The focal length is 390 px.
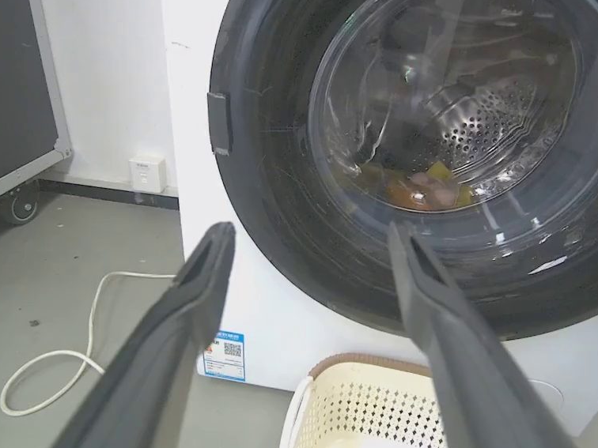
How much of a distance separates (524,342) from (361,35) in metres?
0.435

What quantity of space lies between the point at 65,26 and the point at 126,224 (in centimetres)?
53.0

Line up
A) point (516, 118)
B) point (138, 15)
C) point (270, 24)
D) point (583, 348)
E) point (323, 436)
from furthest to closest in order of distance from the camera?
point (138, 15)
point (323, 436)
point (583, 348)
point (516, 118)
point (270, 24)

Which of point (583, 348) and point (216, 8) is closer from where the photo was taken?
point (216, 8)

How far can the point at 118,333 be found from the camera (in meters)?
0.771

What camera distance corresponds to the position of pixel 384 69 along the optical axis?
401 millimetres

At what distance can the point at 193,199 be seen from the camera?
0.482 meters

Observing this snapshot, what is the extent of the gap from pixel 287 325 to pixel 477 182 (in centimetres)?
31.9

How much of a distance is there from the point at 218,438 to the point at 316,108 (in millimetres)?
507

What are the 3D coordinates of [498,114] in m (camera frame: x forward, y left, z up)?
(0.404, -0.215, 0.118)

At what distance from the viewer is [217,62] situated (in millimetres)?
369

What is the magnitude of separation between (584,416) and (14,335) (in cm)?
99.0

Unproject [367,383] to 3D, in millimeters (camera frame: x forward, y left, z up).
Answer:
(561, -97, -230)

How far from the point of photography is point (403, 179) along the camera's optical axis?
46.0 centimetres

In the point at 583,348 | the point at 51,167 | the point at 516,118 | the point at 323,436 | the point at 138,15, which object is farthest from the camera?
the point at 51,167

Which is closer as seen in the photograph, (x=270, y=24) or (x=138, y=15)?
(x=270, y=24)

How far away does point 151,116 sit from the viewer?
3.429ft

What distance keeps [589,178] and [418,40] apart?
22.5 cm

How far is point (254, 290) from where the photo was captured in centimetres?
54.0

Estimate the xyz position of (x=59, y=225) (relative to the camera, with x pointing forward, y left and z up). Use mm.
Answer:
(1091, 662, -4)

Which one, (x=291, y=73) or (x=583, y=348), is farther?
(x=583, y=348)

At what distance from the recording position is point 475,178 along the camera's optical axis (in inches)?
17.35

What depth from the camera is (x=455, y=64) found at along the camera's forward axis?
385mm
